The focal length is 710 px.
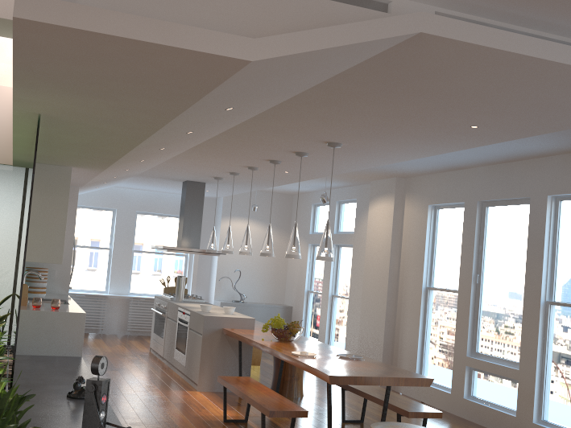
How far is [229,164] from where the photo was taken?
7964mm

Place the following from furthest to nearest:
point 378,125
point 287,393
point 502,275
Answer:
point 287,393 > point 502,275 > point 378,125

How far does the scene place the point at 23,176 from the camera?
7.64 metres

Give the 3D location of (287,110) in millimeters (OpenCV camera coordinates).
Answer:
(11, -703, 4863)

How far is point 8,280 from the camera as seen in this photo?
297 inches

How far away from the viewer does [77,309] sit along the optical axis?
7522 millimetres

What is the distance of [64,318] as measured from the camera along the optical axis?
23.3 feet

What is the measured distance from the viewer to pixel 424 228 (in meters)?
8.73

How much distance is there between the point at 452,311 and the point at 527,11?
538cm

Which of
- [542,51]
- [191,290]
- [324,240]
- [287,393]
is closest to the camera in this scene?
[542,51]

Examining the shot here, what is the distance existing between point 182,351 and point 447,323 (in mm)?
3159

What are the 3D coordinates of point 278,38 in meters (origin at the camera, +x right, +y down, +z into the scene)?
(-0.03, -0.69, 2.82)

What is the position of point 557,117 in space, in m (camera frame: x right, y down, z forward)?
(1.67, -0.59, 4.42)

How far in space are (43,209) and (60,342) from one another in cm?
134

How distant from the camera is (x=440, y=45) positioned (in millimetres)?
3213

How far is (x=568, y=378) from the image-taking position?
6.38 m

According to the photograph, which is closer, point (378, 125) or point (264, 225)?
point (378, 125)

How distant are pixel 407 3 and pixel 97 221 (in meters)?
9.97

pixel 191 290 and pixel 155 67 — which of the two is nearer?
pixel 155 67

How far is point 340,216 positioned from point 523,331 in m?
4.64

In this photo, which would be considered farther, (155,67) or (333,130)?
(333,130)

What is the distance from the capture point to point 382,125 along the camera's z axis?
5.08 meters

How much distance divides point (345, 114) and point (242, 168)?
11.5ft
